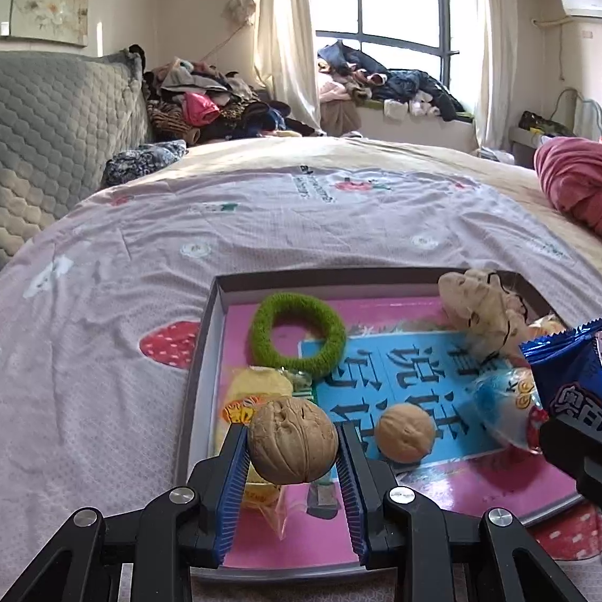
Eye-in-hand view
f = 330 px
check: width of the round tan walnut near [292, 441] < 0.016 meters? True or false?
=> false
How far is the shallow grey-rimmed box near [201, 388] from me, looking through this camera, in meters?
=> 0.20 meters
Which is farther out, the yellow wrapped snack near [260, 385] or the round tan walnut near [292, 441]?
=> the yellow wrapped snack
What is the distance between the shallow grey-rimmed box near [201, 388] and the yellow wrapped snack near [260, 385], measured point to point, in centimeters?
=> 4 centimeters
